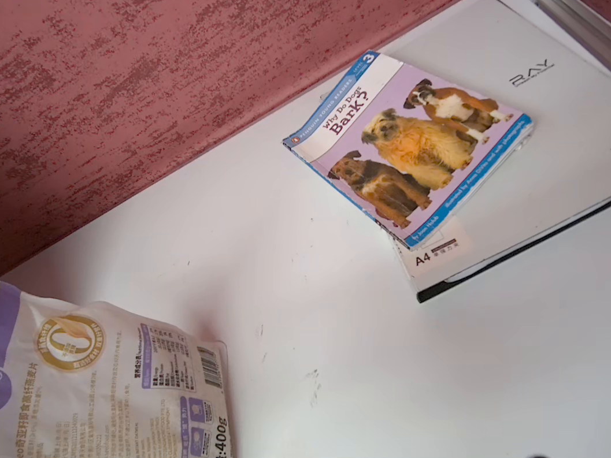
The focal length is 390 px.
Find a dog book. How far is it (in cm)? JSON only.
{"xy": [404, 138], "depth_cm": 39.6}
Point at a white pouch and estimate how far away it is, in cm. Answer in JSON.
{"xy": [61, 391], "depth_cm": 26.2}
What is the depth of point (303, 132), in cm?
47.4
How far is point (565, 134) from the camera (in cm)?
33.9
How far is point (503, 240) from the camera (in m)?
0.317
